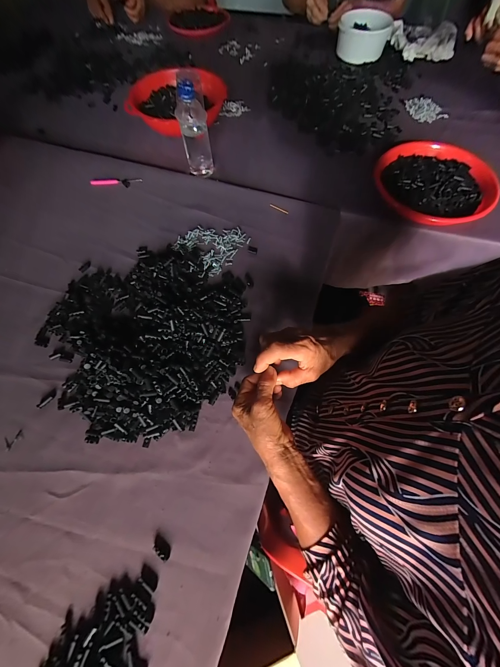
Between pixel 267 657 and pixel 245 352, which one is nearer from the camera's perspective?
pixel 245 352

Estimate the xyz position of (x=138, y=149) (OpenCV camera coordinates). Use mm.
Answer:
(-314, -519, 711)

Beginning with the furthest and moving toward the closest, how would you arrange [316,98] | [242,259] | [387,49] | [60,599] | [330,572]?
[387,49], [316,98], [242,259], [60,599], [330,572]

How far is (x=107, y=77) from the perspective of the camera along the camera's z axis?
0.834 m

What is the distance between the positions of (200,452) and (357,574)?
22.8 centimetres

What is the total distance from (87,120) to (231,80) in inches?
22.90

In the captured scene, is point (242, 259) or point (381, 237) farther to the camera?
point (381, 237)

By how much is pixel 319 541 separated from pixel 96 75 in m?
1.359

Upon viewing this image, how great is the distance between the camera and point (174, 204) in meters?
0.566

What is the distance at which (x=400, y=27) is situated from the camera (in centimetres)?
82.3

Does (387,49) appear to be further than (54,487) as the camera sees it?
Yes

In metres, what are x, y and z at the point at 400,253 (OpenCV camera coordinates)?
(0.370, -0.197, 0.620)

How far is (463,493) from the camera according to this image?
0.159 metres

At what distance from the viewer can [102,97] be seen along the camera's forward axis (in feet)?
2.666

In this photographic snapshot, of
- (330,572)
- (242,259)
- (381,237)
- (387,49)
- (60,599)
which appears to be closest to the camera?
(330,572)

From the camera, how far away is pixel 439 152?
0.607 m

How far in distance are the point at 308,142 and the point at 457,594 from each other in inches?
34.79

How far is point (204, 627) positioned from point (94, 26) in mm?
1826

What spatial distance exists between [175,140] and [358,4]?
0.846 meters

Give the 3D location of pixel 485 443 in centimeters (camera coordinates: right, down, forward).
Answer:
(14.7, 6.9, 15.7)

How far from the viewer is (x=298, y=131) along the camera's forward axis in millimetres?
713

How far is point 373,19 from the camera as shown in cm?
82.3

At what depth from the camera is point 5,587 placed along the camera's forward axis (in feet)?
1.048
